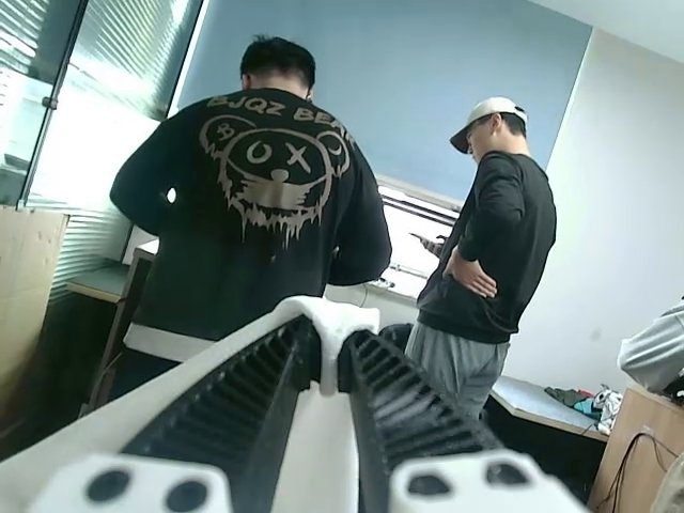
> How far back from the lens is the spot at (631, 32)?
2.38 metres.
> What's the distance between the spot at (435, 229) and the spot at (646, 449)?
1.28 metres.
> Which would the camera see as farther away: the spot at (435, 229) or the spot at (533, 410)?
The spot at (435, 229).
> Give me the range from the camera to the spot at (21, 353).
1.70 metres.
